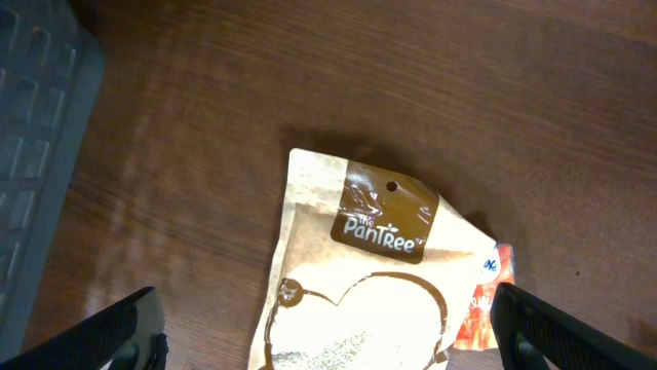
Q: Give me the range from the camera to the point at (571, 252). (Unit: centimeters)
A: About 26.6 centimeters.
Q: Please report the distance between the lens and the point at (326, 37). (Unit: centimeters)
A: About 27.7 centimeters.
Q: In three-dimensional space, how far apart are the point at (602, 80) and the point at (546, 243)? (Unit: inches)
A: About 5.5 inches.
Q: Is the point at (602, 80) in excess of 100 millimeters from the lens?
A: Yes.
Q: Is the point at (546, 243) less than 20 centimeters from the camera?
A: No.
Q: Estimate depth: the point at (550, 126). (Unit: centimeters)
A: About 27.0 centimeters.
